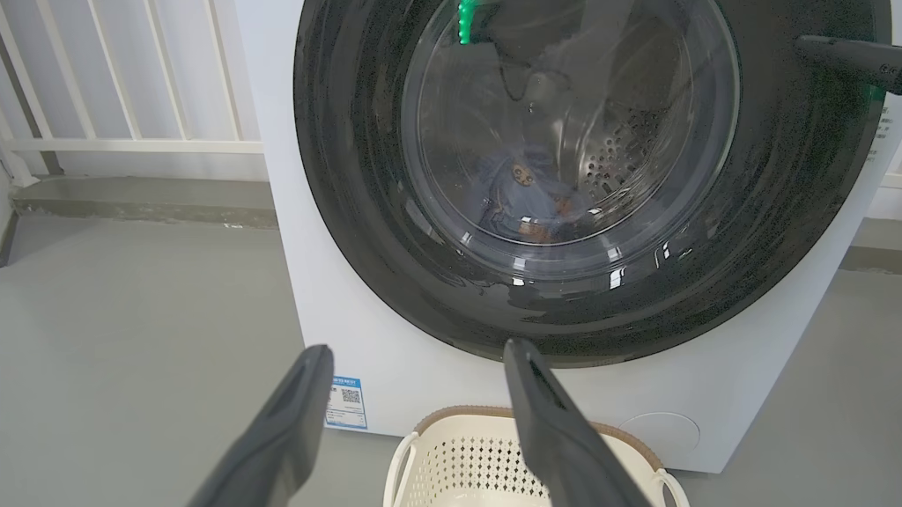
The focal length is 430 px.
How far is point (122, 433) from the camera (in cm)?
65.5
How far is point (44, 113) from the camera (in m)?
1.332
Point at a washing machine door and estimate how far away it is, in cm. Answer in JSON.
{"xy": [362, 192], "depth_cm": 40.9}
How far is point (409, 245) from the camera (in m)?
0.435
